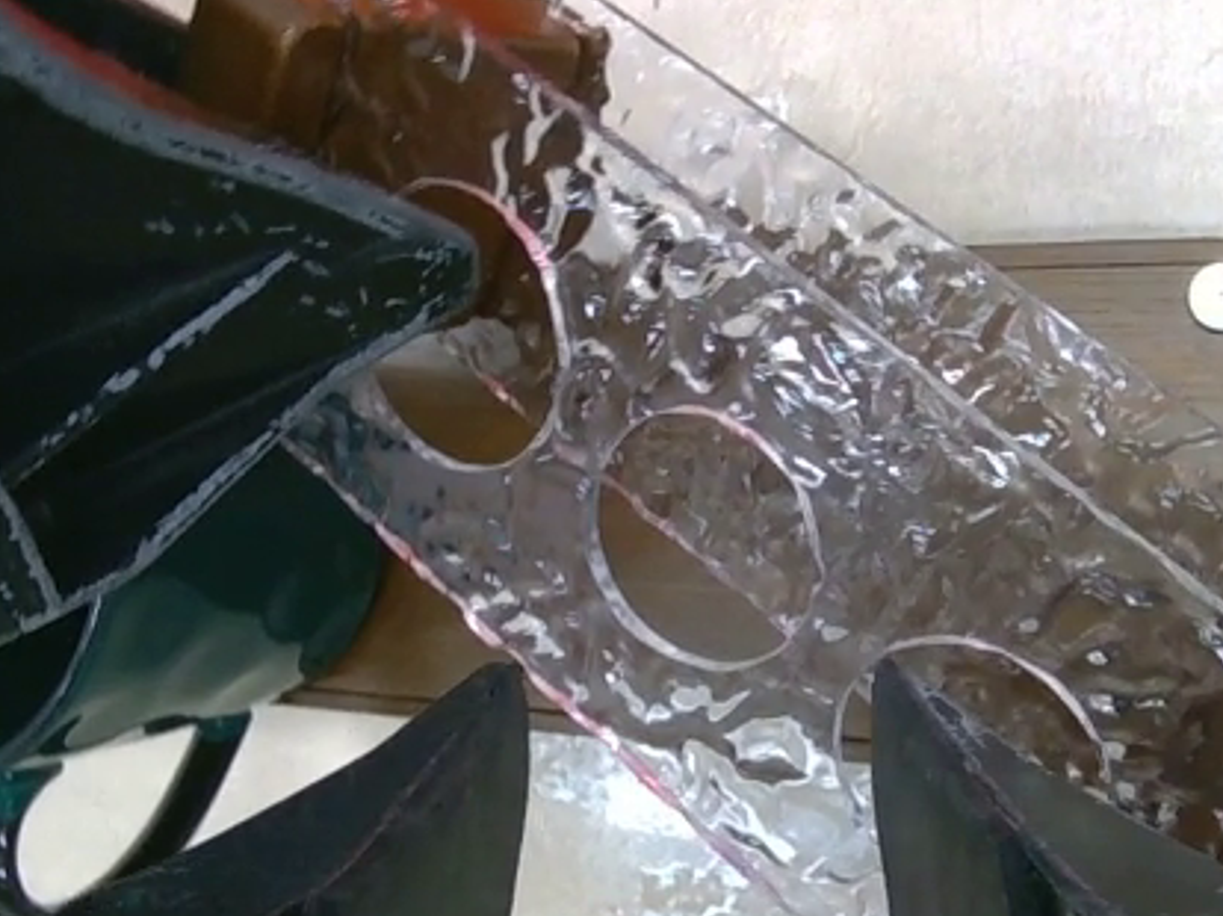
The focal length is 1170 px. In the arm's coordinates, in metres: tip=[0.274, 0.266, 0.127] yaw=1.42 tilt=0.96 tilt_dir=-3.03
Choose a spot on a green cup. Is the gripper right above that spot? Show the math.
Green cup: at (246, 610)
Going straight down, the gripper lands at: (723, 686)
Offset right in the image ≈ -0.103 m
Offset up in the image ≈ 0.010 m
Image right, in the arm's axes = (cos(yaw), sin(yaw)) = (cos(1.42), sin(1.42)) = (0.150, 0.989)
Image up, in the arm's axes = (-sin(yaw), cos(yaw)) = (-0.989, 0.150)
Move = offset right × image right + offset up × image up = -0.103 × (0.150, 0.989) + 0.010 × (-0.989, 0.150) = (-0.025, -0.100) m
New position = tip + move = (0.274, 0.266) + (-0.025, -0.100) = (0.249, 0.166) m
Length of the move = √((-0.025)² + (-0.100)²) = 0.103 m
Lined up (within 0.02 m)? 0.103 ≥ 0.02, so no
